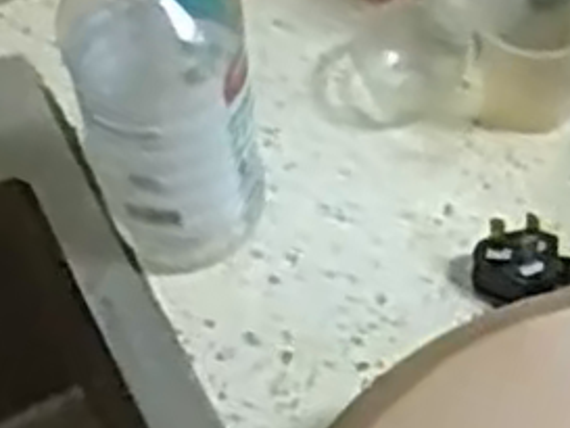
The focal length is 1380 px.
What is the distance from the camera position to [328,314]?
23.45 inches

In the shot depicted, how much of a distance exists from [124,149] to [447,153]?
0.167 metres

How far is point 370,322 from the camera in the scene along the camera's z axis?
0.591 meters

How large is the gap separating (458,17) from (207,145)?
18.0 cm

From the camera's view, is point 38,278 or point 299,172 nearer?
point 299,172

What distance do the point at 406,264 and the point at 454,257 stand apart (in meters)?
0.021

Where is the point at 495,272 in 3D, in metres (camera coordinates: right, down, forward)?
(0.089, 0.025, 0.587)

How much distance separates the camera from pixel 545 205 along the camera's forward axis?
623 millimetres

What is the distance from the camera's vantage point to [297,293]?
603 mm

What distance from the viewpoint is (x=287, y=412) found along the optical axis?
22.49 inches

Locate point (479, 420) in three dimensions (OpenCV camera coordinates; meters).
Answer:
(0.061, 0.065, 0.439)

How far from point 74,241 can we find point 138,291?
0.040 metres

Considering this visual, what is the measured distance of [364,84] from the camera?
2.178 ft

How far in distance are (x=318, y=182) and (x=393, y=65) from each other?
0.244 ft

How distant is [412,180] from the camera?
0.634m

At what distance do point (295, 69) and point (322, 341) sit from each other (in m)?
0.149

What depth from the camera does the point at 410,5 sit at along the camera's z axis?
0.691 m

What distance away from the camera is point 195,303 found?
60.4 centimetres

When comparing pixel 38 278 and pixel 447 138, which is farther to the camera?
pixel 38 278

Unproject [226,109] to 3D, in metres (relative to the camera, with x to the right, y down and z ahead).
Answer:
(-0.023, -0.041, 0.543)
